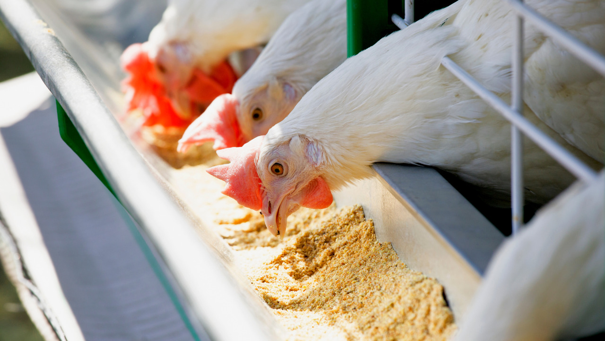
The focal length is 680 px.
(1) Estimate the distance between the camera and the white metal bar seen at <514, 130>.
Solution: 41.2 centimetres.
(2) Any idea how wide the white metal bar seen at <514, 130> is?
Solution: 0.4 centimetres.
